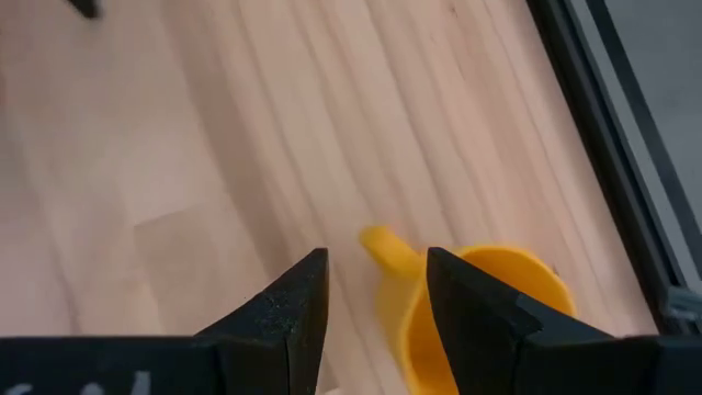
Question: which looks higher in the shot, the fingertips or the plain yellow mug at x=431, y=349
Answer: the fingertips

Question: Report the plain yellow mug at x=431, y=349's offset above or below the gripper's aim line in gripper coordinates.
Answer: down by 4.8 in

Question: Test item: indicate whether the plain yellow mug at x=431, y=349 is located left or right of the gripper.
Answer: right

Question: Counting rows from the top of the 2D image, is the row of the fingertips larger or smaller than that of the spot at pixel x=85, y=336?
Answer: smaller

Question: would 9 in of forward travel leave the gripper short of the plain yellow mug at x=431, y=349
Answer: no

